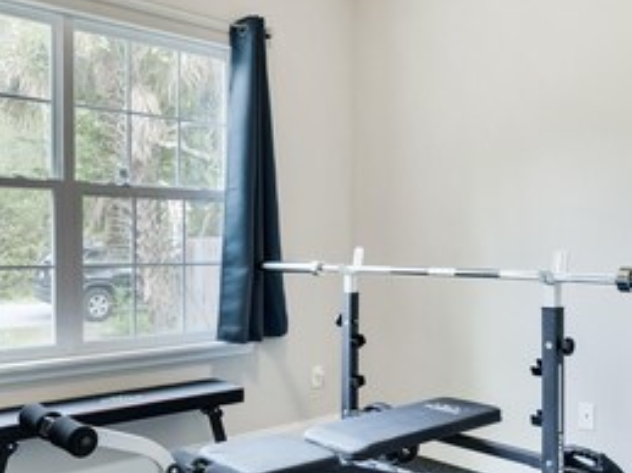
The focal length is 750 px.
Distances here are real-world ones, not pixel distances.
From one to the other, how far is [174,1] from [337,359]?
6.38ft

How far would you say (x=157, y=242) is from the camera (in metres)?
3.36

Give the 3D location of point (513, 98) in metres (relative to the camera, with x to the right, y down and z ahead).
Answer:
(0.86, -0.58, 3.37)

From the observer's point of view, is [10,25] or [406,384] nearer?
[10,25]

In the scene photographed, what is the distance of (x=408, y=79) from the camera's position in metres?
3.84

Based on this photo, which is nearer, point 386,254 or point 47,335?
point 47,335

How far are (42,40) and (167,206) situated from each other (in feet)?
2.74

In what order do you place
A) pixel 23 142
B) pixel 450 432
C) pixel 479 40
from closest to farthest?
1. pixel 450 432
2. pixel 23 142
3. pixel 479 40

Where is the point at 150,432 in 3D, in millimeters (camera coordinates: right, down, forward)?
(-729, 866, 3198)

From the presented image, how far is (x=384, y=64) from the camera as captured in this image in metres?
3.97

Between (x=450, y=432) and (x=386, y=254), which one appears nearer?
(x=450, y=432)

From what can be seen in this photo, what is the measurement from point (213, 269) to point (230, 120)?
70 cm

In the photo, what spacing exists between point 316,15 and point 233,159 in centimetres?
97

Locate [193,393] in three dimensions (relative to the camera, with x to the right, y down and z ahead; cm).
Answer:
(-51, 66, 307)

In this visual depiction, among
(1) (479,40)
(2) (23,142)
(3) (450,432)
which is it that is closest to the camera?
(3) (450,432)

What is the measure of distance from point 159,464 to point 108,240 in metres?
1.45

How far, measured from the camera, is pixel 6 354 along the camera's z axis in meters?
2.85

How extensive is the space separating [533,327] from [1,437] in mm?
2179

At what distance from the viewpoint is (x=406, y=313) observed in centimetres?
383

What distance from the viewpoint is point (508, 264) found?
335 centimetres

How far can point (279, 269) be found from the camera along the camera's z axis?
10.5 ft

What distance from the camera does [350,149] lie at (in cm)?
411

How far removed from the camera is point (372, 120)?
402 centimetres
